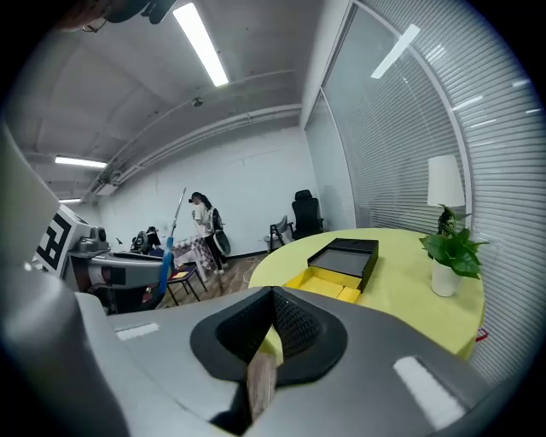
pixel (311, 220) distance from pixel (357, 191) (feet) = 4
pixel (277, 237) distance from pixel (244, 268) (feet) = 3
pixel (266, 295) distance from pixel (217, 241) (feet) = 8
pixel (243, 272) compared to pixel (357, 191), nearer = pixel (357, 191)
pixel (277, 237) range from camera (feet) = 8
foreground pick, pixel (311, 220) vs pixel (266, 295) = pixel (266, 295)
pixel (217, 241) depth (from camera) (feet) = 7
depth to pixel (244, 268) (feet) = 8
